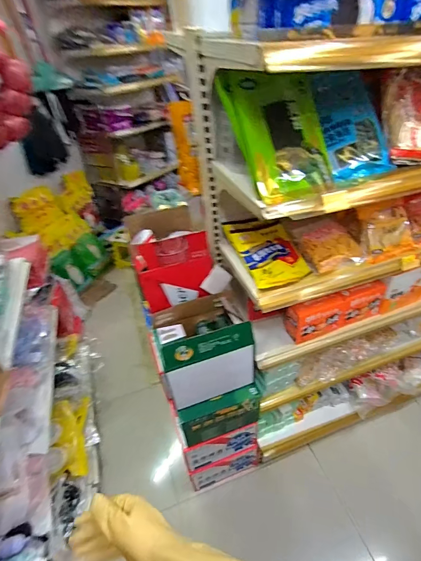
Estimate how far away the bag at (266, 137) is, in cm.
67.1
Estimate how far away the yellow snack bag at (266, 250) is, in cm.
93.8
